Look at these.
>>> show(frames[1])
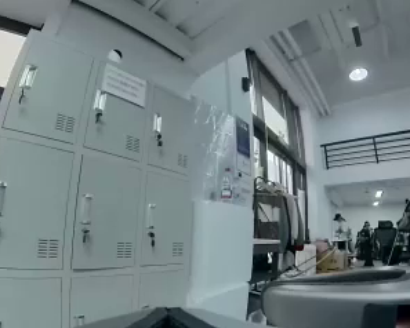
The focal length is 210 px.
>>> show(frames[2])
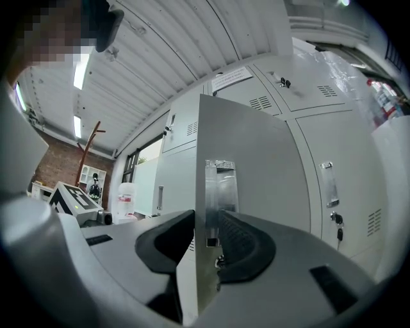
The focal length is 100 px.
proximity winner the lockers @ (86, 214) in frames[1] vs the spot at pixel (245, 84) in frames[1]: the lockers @ (86, 214) in frames[1]
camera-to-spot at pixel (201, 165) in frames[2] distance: 12.5 cm
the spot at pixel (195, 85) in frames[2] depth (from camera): 129.7 cm
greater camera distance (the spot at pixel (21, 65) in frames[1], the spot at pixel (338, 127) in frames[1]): the spot at pixel (338, 127) in frames[1]
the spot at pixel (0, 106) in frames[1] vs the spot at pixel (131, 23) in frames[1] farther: the spot at pixel (131, 23) in frames[1]
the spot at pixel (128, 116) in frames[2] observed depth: 186.6 cm
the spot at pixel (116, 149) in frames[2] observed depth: 320.9 cm
